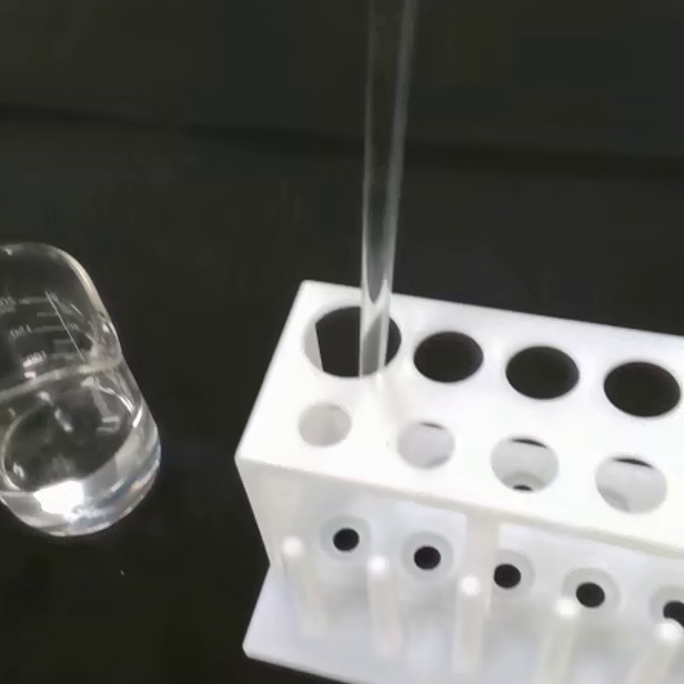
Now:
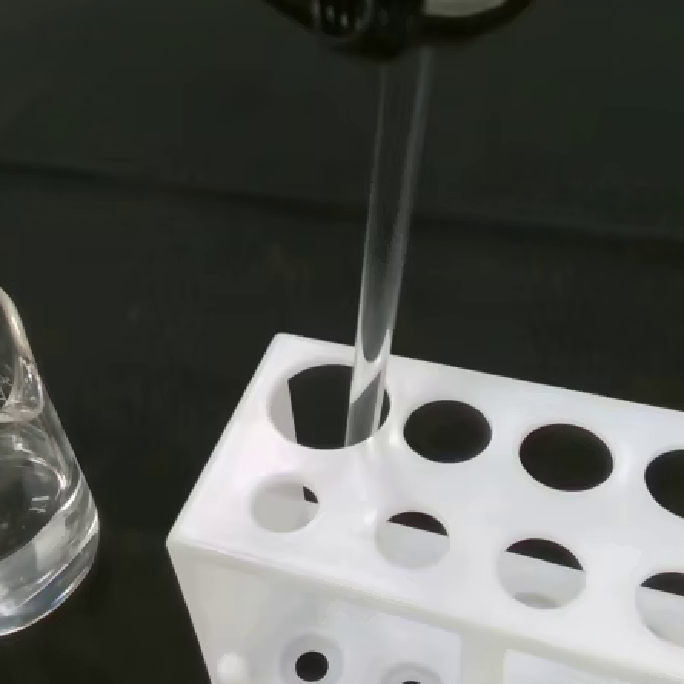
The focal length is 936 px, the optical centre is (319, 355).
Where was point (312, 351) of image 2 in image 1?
[333, 295]
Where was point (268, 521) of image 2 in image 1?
[311, 438]
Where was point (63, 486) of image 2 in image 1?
[130, 409]
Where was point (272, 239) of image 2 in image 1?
[279, 170]
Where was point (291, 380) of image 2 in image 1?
[317, 323]
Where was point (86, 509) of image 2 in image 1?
[149, 425]
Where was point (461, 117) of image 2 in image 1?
[444, 37]
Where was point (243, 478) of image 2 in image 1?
[289, 405]
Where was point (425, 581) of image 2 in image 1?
[436, 477]
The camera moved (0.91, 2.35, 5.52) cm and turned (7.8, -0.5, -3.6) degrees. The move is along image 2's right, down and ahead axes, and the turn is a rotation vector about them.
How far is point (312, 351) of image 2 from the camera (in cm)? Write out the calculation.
In image 1: (333, 295)
Lens distortion: small
Without the rotation = (333, 295) rotated by (-7.8, 0.5, 3.6) degrees = (341, 424)
Shift in y = 424 − 351 = 73 px
Pixels from centre = 424 − 355 = 69 px
Depth = (focal length × move down − pixels from centre × move ahead) ÷ shift = (936 × 2.35 − 69 × 5.52) ÷ 73 = (2199.6 − 380.88) ÷ 73 = 1818.72 ÷ 73 = 24.9 cm
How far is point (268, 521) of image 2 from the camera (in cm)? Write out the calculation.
In image 1: (311, 438)
Lens distortion: small
Without the rotation = (311, 438) rotated by (-7.8, 0.5, 3.6) degrees = (310, 568)
Shift in y = 568 − 521 = 47 px
Pixels from centre = 568 − 355 = 213 px
Depth = (focal length × move down − pixels from centre × move ahead) ÷ shift = (936 × 2.35 − 213 × 5.52) ÷ 47 = (2199.6 − 1175.76) ÷ 47 = 1023.84 ÷ 47 = 21.8 cm
